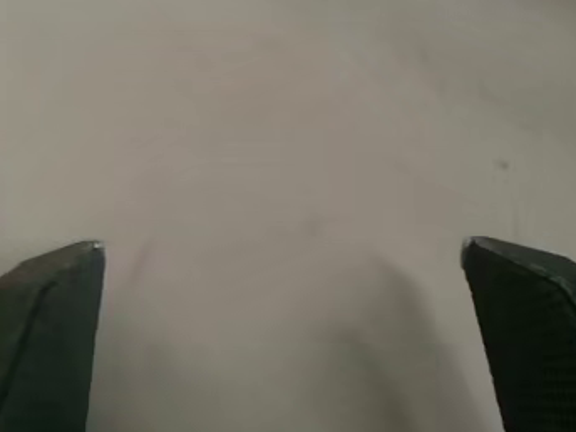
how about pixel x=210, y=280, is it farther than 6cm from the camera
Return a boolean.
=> true
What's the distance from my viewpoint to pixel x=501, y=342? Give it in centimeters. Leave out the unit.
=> 9.1
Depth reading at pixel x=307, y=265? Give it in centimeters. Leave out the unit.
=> 12.0
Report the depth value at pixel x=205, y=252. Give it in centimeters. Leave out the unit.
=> 11.6
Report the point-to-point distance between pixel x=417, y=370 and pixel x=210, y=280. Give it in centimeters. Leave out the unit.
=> 3.7
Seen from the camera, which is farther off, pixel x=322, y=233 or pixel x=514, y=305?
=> pixel x=322, y=233
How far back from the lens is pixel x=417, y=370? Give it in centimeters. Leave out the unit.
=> 11.1
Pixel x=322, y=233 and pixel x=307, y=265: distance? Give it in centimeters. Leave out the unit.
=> 0.9
